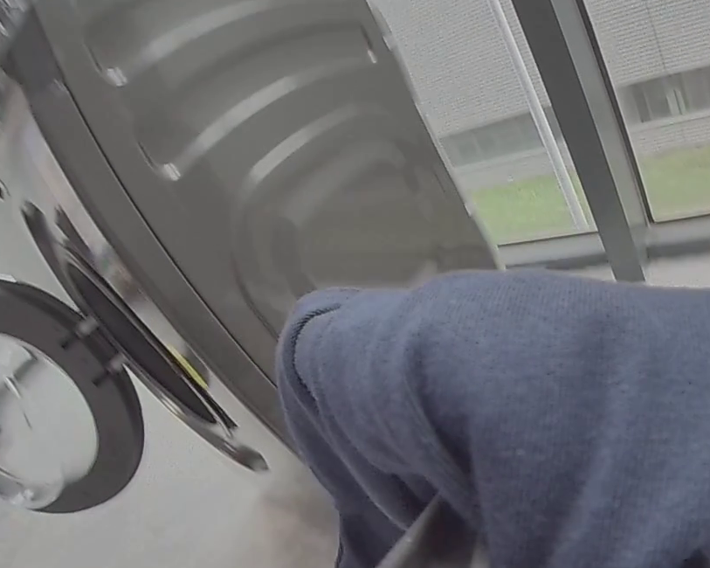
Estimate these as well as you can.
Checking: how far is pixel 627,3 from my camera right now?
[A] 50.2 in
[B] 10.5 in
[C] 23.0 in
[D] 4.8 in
C
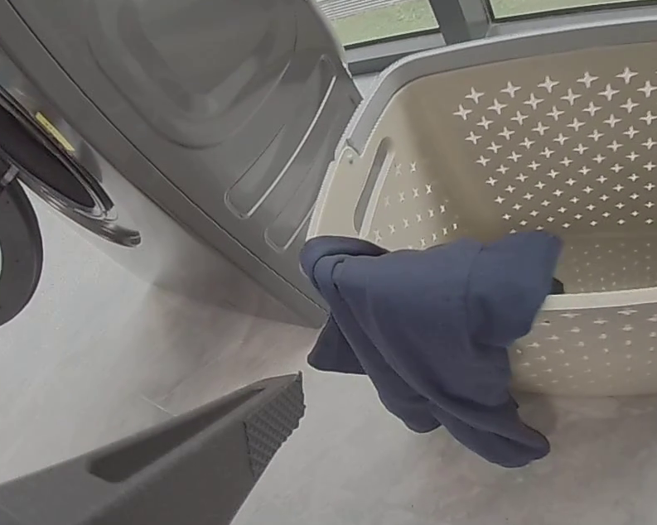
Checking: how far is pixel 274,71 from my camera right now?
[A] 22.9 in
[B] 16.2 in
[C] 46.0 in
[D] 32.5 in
A
